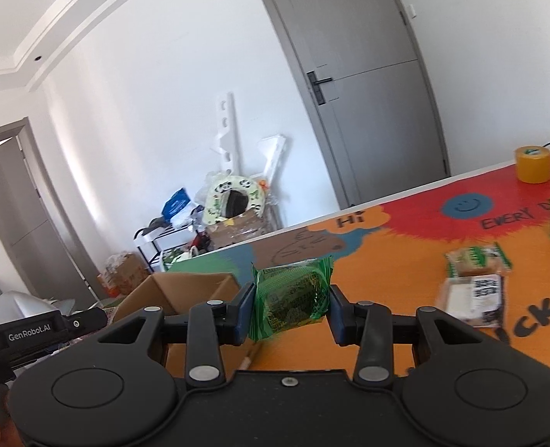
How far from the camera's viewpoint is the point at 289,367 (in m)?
0.278

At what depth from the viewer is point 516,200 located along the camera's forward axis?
34.6 cm

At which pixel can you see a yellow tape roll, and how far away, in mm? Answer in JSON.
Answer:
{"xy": [533, 162], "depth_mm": 343}

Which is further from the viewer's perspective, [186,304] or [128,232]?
[128,232]

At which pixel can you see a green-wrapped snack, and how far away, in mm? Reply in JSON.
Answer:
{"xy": [291, 298], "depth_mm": 121}

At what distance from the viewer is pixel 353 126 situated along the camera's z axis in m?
1.766

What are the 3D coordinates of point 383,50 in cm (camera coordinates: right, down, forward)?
(68.1, -110.7, 151.9)

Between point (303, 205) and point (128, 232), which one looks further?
point (128, 232)

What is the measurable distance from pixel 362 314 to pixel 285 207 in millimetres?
1973

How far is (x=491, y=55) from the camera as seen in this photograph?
754mm

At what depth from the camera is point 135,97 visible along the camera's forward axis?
1.864m

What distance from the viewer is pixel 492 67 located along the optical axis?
791 mm

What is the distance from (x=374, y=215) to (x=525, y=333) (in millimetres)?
353

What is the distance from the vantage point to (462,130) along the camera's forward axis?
134.6cm

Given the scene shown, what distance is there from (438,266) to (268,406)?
34.0cm

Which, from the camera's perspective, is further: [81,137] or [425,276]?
[81,137]

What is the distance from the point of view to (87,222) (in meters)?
2.410

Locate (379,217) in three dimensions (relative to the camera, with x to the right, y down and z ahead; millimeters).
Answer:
(186, -11, 494)

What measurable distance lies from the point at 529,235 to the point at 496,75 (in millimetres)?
978

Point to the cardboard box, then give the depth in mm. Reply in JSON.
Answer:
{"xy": [173, 289], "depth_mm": 363}

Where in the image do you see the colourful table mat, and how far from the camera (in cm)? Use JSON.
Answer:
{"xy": [397, 287], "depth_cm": 32.1}
